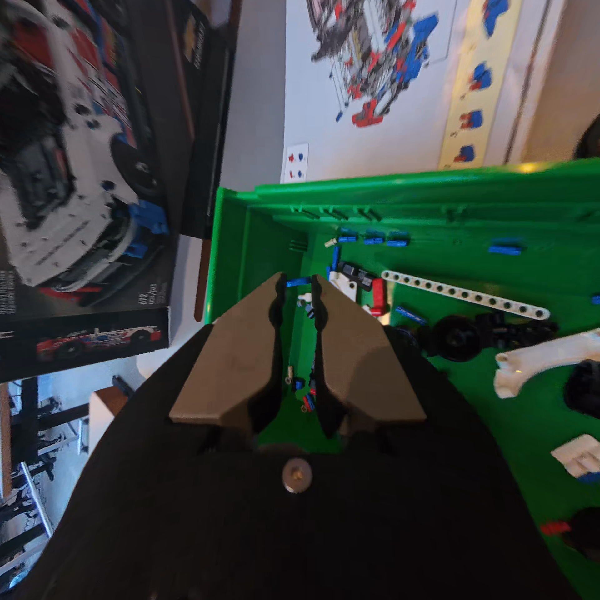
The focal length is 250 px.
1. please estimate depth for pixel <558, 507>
approximately 16.2 cm
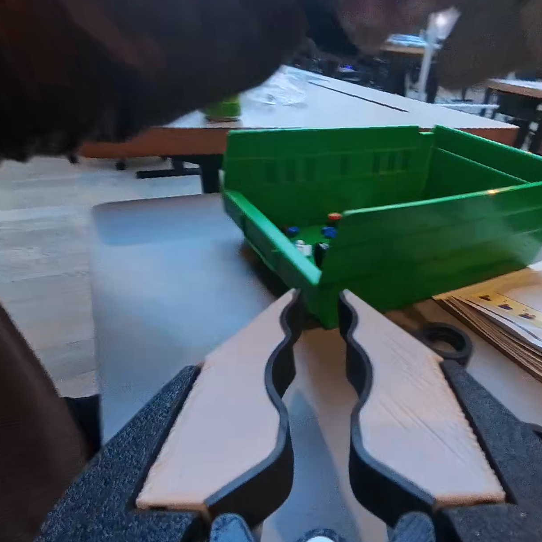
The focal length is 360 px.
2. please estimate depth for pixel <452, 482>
approximately 5.6 cm
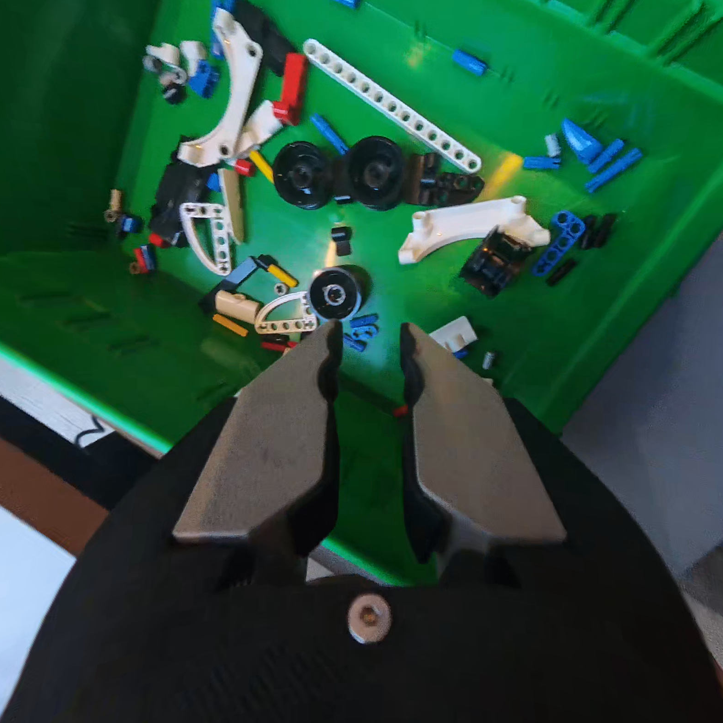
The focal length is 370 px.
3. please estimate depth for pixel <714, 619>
approximately 85.0 cm
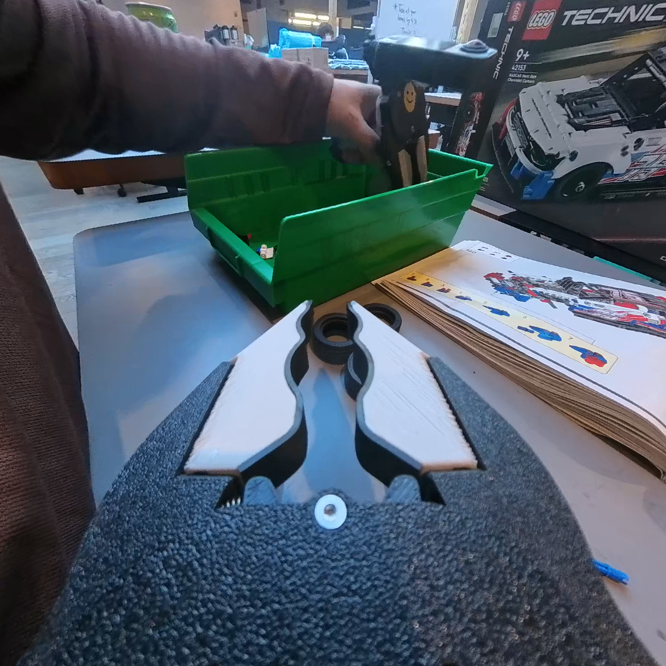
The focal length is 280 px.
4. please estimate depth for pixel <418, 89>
approximately 31.6 cm
